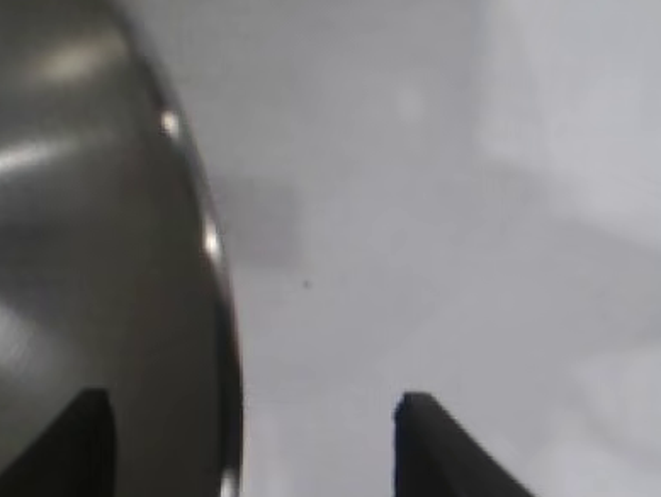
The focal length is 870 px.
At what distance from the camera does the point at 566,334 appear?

13.2 cm.

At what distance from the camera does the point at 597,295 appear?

13.1 cm.

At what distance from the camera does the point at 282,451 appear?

14.0 cm.

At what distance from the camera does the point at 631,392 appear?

13.4 cm.

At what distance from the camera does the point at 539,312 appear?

13.2 cm.

